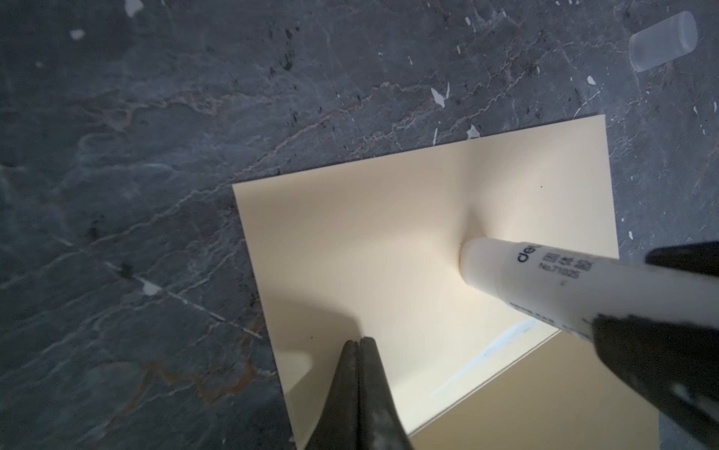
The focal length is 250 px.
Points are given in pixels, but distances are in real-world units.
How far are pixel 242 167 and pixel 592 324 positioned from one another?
0.11m

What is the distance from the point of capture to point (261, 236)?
8.5 centimetres

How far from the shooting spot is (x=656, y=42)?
171 millimetres

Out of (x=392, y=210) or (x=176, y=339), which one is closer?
(x=176, y=339)

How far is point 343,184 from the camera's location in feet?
0.32

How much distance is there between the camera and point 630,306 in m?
0.06

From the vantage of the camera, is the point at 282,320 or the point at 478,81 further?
the point at 478,81

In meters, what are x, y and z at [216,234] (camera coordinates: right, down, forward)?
(-0.046, 0.007, 0.081)

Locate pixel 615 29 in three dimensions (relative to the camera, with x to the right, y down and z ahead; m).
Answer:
(0.180, -0.119, 0.175)

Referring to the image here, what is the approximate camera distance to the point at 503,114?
0.430 ft

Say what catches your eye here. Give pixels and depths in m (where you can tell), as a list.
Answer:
- clear cap (661,40)
- white glue stick (544,280): 0.083 m

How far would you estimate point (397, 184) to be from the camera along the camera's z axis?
105mm

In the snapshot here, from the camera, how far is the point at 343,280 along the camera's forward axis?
96 mm

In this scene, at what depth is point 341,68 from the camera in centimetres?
9.8

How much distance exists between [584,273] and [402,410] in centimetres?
8.4

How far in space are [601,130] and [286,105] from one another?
0.20 m

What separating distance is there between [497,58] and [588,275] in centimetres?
10.8

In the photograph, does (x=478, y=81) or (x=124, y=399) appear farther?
(x=478, y=81)
